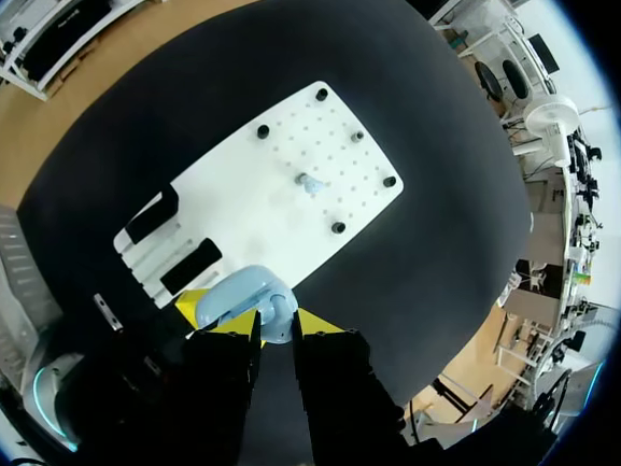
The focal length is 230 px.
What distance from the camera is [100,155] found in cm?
16.7

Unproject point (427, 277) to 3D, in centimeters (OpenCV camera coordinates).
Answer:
(15.9, 5.9, 27.5)

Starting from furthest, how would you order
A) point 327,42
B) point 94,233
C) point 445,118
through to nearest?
1. point 445,118
2. point 327,42
3. point 94,233

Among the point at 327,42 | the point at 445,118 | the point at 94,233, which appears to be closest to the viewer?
the point at 94,233

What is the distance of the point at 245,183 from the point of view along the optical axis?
0.683 feet

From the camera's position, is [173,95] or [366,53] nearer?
[173,95]

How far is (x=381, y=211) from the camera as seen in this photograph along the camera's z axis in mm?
250

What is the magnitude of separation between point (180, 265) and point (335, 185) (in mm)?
169

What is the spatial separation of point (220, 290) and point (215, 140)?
165 mm

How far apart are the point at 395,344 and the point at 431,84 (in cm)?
39.4

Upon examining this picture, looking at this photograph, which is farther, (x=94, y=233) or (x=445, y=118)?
(x=445, y=118)

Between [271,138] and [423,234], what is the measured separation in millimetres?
214

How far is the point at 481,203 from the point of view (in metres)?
0.302

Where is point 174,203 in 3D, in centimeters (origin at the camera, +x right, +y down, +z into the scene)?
(-11.6, -2.5, 17.0)

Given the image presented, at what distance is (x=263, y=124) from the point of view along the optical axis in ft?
0.643

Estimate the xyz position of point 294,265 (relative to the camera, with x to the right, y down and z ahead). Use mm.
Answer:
(-16, 32, 224)

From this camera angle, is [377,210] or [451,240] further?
[451,240]

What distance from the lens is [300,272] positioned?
8.90 inches

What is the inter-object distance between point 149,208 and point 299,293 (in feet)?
0.561

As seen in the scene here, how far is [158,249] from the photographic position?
18.9 cm

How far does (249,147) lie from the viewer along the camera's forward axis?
0.680 ft

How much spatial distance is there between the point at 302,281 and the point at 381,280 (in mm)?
95

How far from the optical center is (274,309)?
0.107 m
